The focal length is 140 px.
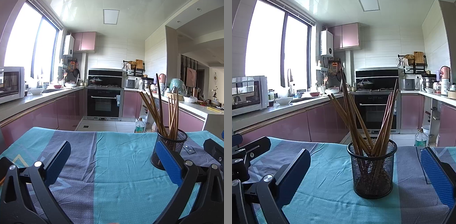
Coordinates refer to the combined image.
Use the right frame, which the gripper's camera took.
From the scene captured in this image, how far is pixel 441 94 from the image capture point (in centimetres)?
134.4

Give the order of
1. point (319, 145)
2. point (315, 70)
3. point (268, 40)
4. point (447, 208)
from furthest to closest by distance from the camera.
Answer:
point (315, 70)
point (268, 40)
point (319, 145)
point (447, 208)

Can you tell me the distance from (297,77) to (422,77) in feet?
6.79

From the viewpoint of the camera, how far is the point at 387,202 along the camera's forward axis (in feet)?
0.66

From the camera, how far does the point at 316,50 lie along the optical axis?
2351 millimetres

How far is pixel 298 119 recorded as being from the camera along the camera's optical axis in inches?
43.02

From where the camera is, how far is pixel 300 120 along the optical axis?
3.684 ft

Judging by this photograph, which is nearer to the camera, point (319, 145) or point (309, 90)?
point (319, 145)

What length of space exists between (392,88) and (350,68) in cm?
102.5

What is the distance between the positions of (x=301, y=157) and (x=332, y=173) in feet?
0.80

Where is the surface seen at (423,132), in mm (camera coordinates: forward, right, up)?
(1669, 1111, -290)

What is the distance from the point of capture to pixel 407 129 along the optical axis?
226.6cm

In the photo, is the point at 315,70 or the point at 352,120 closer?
the point at 352,120

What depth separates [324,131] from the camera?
1546mm

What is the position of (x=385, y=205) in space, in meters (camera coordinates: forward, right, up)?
(0.194, 0.067, -0.167)

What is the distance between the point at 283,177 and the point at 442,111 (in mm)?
1388

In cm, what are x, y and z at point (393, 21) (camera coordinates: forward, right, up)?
(225.6, 95.2, 190.5)

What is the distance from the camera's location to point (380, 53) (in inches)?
104.79

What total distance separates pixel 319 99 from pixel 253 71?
87.5 centimetres

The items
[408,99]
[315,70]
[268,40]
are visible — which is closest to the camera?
[268,40]

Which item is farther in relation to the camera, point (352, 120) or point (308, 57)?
point (308, 57)

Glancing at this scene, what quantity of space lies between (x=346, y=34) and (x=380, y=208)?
2969mm

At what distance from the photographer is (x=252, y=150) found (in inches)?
4.96
